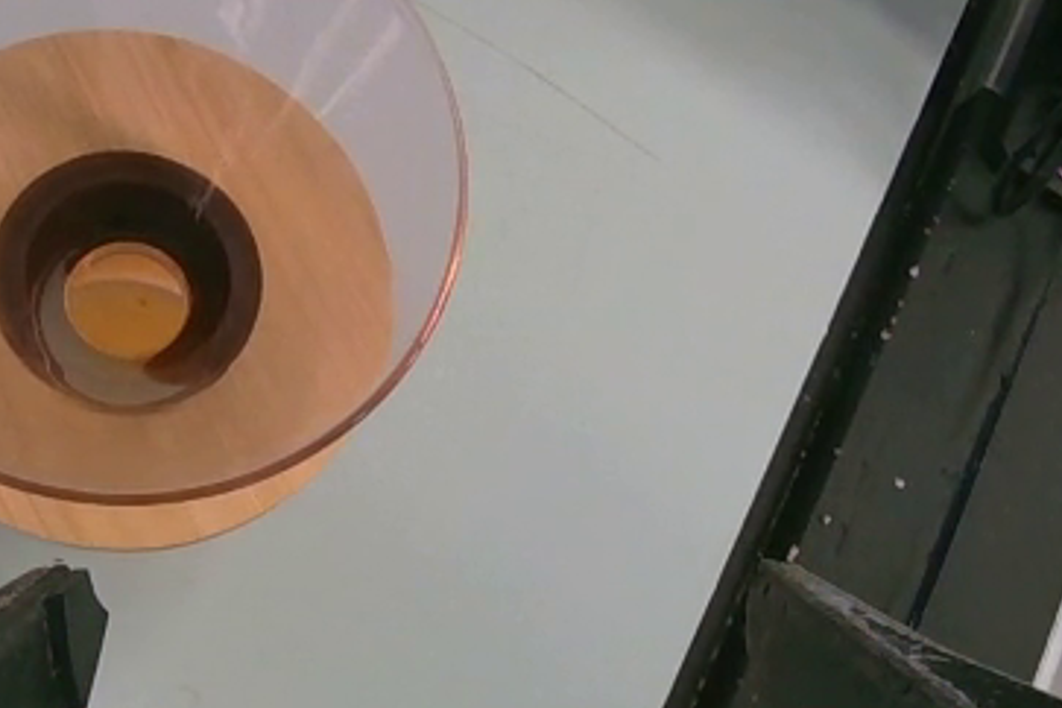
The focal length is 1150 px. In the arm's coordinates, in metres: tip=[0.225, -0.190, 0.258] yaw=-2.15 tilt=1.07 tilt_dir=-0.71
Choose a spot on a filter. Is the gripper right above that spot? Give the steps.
Filter: at (106, 162)
Where the gripper would land: (248, 634)
Offset right in the image ≈ -0.046 m
Offset up in the image ≈ 0.104 m
Image right, in the arm's axes = (cos(yaw), sin(yaw)) = (cos(-2.15), sin(-2.15)) = (-0.547, -0.837)
Image up, in the arm's axes = (-sin(yaw), cos(yaw)) = (0.837, -0.547)
Move = offset right · image right + offset up · image up = -0.046 · (-0.547, -0.837) + 0.104 · (0.837, -0.547) = (0.112, -0.018) m
Target = tip + move = (0.225, -0.190) + (0.112, -0.018) = (0.337, -0.208) m
Length of the move = √(0.112² + (-0.018)²) = 0.113 m
Lined up (within 0.02 m)? 0.113 ≥ 0.02, so no
